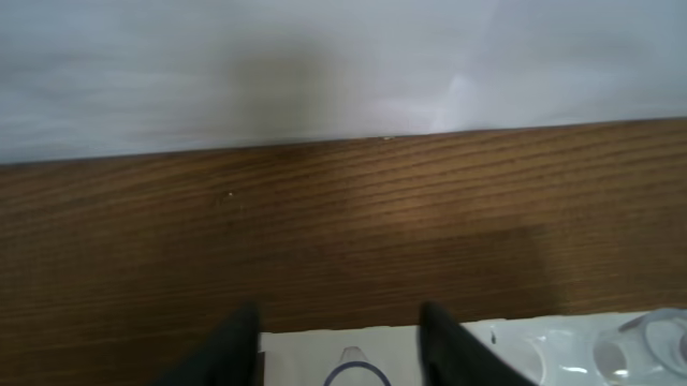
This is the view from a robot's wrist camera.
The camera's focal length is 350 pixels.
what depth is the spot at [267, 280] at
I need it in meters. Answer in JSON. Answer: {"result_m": 0.22}
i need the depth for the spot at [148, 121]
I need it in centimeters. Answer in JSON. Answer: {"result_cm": 23}
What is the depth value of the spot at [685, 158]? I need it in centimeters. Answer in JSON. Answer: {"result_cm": 26}
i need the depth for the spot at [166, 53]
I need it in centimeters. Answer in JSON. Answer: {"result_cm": 18}
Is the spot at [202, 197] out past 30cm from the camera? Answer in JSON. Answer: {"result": false}
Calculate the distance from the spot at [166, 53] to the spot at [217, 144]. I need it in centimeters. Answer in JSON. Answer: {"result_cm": 8}
